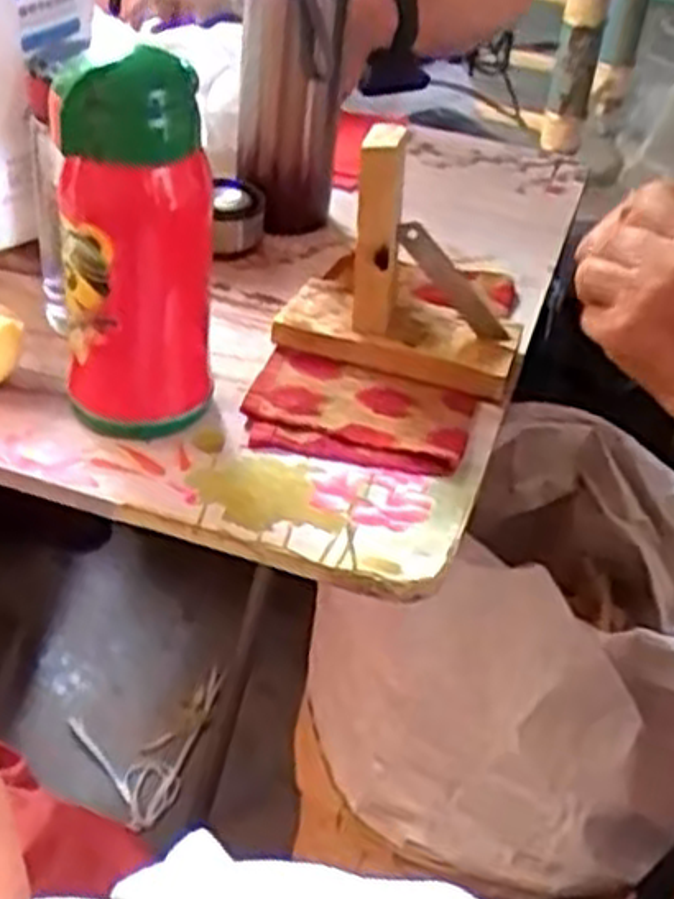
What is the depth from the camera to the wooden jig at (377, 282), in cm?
64.7
